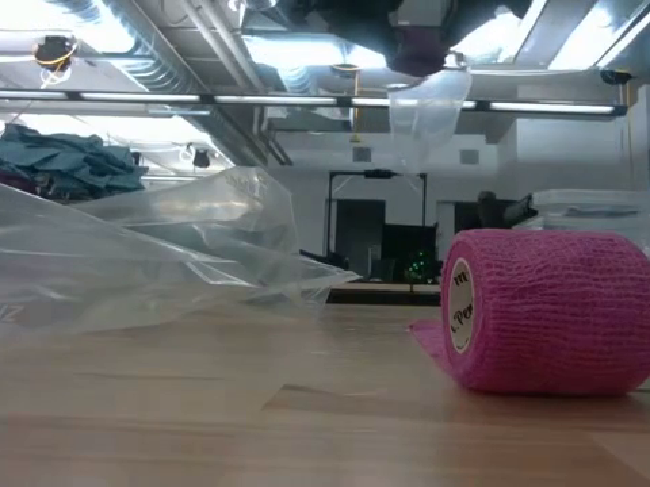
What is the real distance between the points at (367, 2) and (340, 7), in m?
0.085
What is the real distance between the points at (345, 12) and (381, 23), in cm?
3.9
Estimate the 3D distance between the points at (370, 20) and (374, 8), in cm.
7.0
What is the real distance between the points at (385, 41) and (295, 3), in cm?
10.8
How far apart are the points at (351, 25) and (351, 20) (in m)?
0.008
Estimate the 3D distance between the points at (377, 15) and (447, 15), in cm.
14.9
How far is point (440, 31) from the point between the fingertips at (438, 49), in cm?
2.0
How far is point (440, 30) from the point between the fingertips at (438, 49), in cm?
2.1
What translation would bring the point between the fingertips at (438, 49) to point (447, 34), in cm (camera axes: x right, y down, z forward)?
0.9, -1.0, -1.8
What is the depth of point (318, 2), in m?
0.447
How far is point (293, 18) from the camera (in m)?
0.502
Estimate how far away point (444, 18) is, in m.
0.523
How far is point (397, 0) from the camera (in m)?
0.390
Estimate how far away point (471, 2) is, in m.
0.498
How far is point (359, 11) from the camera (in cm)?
44.8
